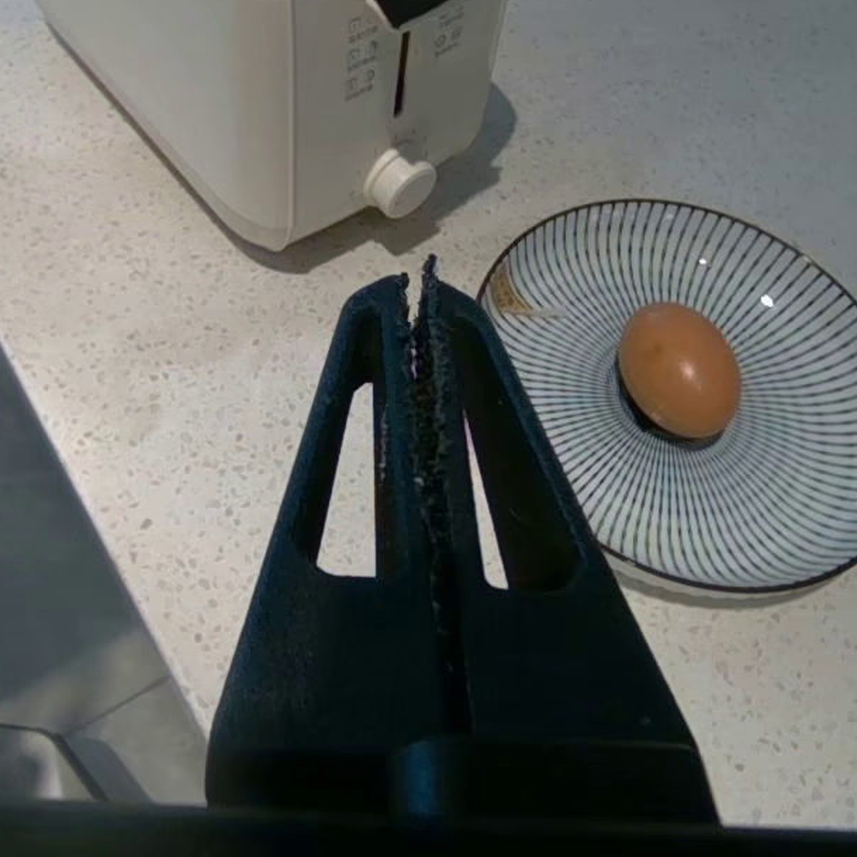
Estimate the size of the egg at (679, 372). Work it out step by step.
Physical size ~ 5.9 cm
Edge pixels: (644, 306), (714, 436)
Apparent size = sqrt((714 - 644)**2 + (436 - 306)**2) = 148 px
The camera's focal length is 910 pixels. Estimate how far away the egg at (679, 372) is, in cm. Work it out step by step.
Depth = focal length * physical size / apparent size = 910 * 5.9 / 148 = 36.3 cm
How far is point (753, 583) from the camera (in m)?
0.334
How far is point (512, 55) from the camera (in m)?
0.512
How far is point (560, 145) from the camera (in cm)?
47.5
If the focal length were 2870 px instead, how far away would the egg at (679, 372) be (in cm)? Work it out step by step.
Depth = focal length * physical size / apparent size = 2870 * 5.9 / 148 = 114.4 cm
